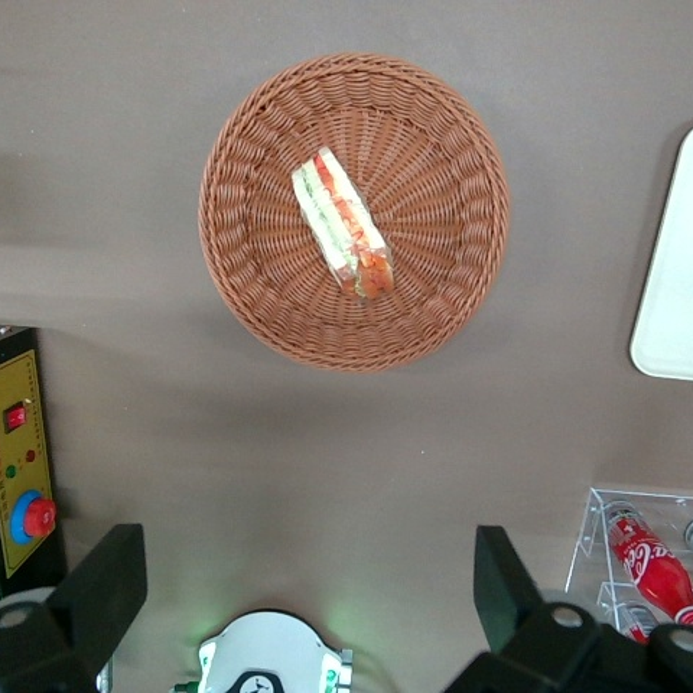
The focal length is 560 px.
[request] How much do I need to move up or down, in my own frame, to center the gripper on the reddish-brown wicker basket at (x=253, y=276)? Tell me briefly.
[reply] 62 mm up relative to the gripper axis.
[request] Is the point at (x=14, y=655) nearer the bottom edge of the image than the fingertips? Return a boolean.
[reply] True.
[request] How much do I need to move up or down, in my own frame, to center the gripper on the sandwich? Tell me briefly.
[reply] 110 mm up relative to the gripper axis.
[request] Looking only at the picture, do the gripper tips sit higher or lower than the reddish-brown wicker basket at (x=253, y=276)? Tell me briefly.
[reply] The gripper tips are lower in the picture.
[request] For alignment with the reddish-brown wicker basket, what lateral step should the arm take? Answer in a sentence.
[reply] My estimate is 91 mm to the left.
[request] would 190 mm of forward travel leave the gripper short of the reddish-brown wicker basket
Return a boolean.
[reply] true
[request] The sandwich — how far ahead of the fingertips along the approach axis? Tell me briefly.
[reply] 337 mm along the approach axis.
